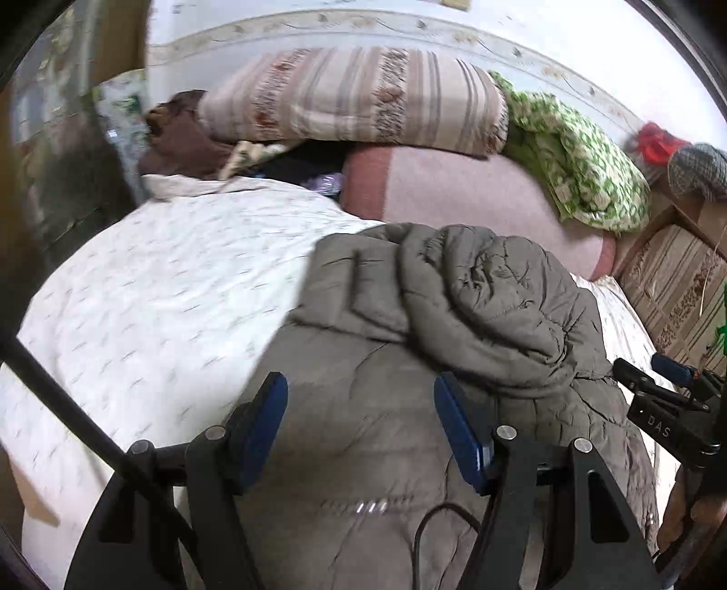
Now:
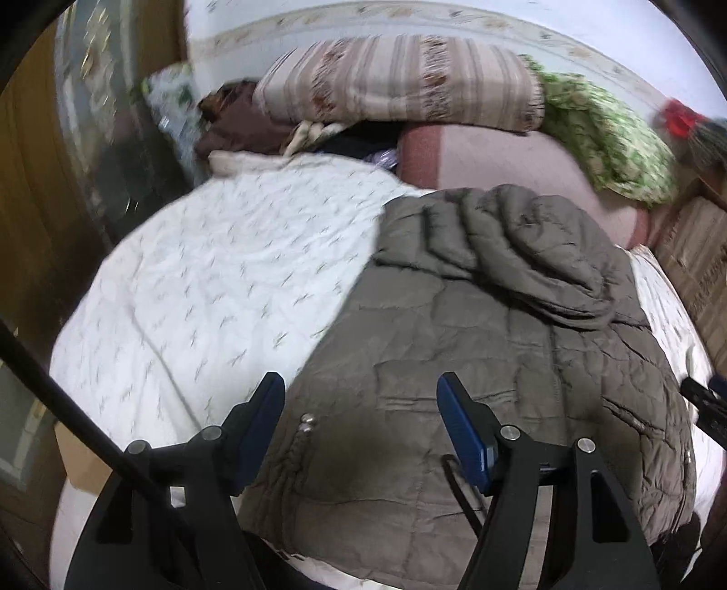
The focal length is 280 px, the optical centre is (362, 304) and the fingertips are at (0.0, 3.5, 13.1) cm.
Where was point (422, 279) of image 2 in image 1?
[344, 345]
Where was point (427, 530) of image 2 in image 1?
out of view
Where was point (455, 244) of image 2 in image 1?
[385, 304]
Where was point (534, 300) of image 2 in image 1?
[476, 375]
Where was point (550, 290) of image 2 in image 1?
[497, 365]
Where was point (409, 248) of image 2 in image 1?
[331, 306]
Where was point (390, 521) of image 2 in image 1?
out of view
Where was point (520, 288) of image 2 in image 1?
[461, 363]
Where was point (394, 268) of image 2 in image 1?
[313, 330]
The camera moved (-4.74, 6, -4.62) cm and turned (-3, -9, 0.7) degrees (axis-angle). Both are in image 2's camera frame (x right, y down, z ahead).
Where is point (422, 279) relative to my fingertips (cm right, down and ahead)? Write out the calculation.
Same point in image 1: (344, 345)
Lens distortion: small
With the camera's turn undone = (344, 345) rotated by (3, 9, -0.7) degrees = (388, 330)
Shift in y = 330 - 279 = 51 px
Pixels from centre = 330 - 304 = 26 px
Depth = (focal length * move down - pixels from centre * move ahead) / shift = (280 * 6 - 26 * (-4.62)) / 51 = (1680 - (-120.12)) / 51 = 1800.12 / 51 = 35.3 cm
Right of the camera ~ 7.8 cm
Down from the camera ~ -3.2 cm
Offset = (right, down, depth) - fingertips = (7.8, -3.2, 35.3) - (0.0, 3.5, 13.1) = (7.8, -6.7, 22.2) cm
Between the fingers? no
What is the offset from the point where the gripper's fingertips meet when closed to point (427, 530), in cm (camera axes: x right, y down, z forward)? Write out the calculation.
Same point in image 1: out of view, so can't triangulate
Depth ~ 15.3 cm
Right of the camera ~ 4.9 cm
Down from the camera ~ 16.8 cm
Offset = (right, down, depth) - fingertips = (4.9, 16.8, 15.3) - (0.0, 3.5, 13.1) = (4.9, 13.3, 2.2) cm
Between the fingers? no
